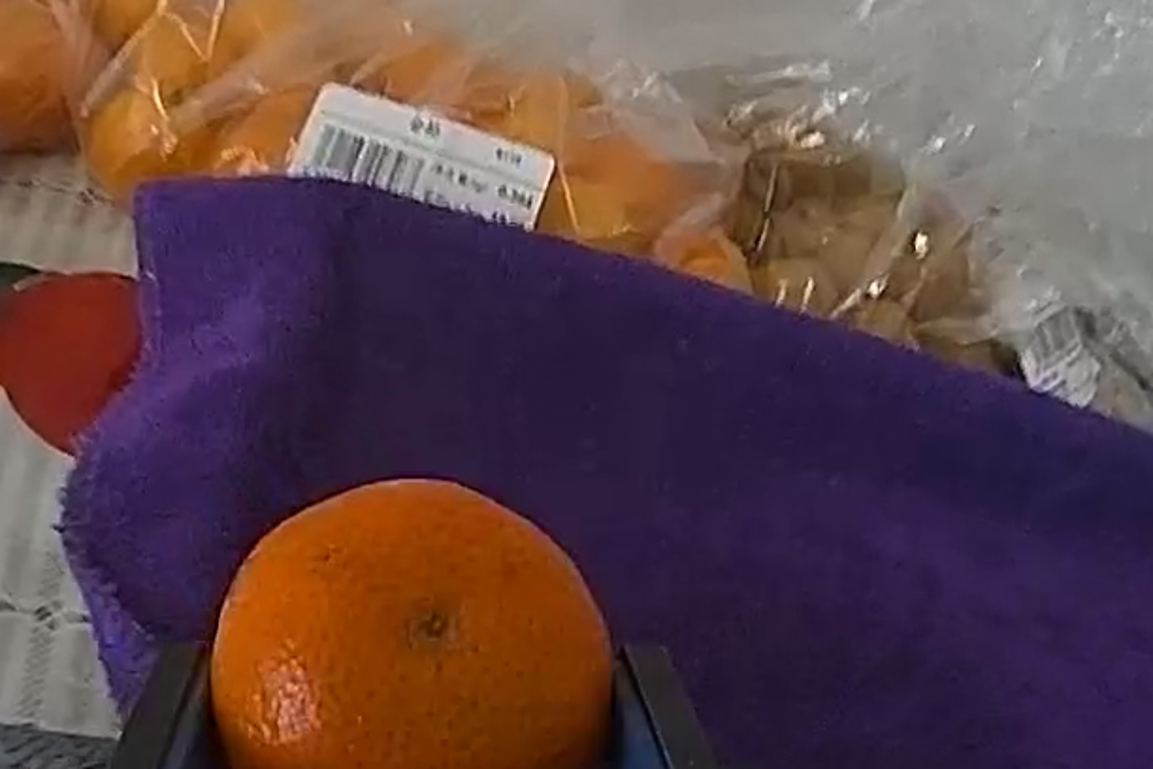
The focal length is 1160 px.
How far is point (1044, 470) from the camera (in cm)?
24.5
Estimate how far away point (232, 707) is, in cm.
10.3
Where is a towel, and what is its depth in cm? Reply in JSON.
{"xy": [1042, 658], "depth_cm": 22.9}
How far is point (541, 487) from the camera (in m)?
0.226
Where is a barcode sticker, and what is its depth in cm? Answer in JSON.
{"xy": [360, 140], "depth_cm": 25.4}
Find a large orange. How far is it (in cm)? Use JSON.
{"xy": [413, 651], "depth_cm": 10.0}
